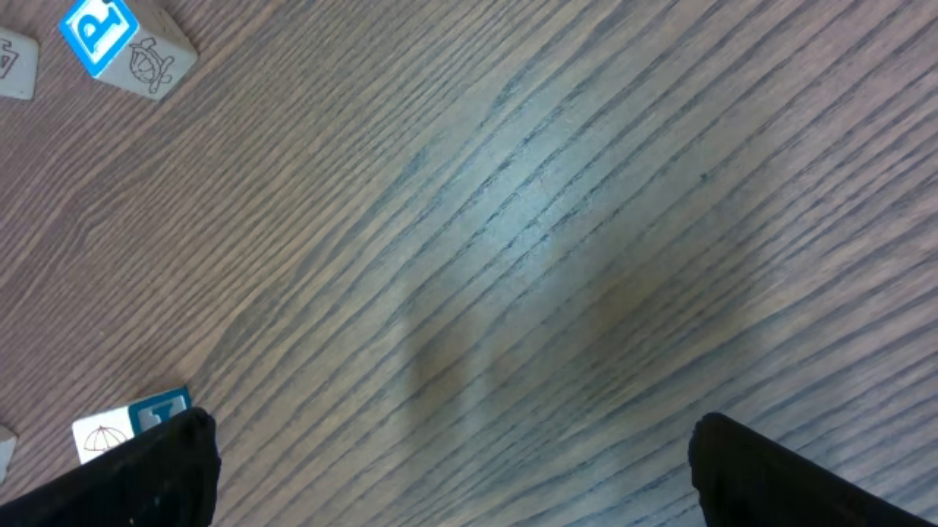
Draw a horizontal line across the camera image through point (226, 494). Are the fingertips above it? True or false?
True

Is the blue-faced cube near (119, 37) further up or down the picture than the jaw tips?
Up

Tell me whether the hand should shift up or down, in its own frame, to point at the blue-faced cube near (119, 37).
Up

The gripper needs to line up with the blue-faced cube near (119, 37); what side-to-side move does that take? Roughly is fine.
Left 14 cm

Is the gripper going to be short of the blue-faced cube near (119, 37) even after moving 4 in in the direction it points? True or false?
True

